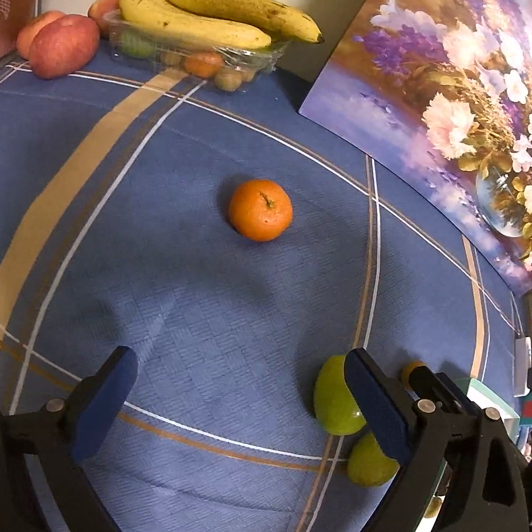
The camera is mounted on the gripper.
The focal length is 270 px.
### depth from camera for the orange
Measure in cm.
15 centimeters.

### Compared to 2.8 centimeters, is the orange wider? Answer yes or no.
Yes.

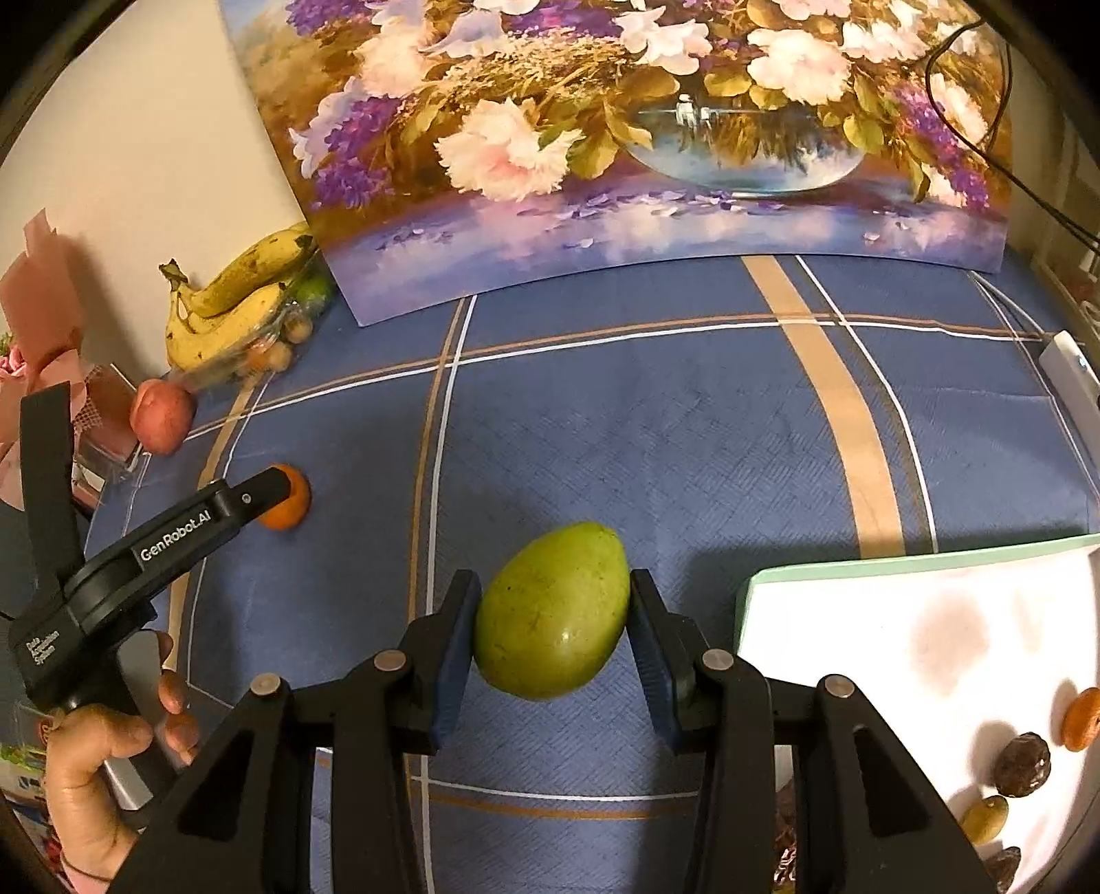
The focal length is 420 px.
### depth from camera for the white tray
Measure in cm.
13 centimeters.

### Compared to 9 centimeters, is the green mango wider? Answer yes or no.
No.

